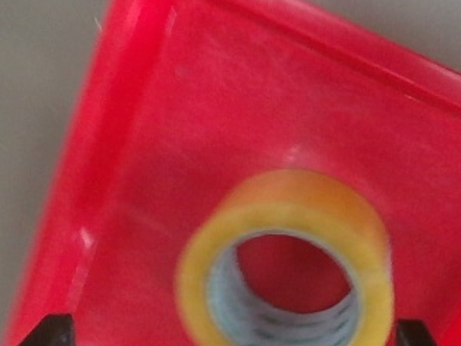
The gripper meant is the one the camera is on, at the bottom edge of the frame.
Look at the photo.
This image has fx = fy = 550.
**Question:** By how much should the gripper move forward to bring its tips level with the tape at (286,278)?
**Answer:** Around 16.3 cm to go.

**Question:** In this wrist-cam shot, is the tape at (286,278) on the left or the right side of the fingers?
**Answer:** Hmm, right.

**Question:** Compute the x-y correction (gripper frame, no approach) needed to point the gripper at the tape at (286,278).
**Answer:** It's 1.9 cm to the right and 4.8 cm down in the gripper's frame.

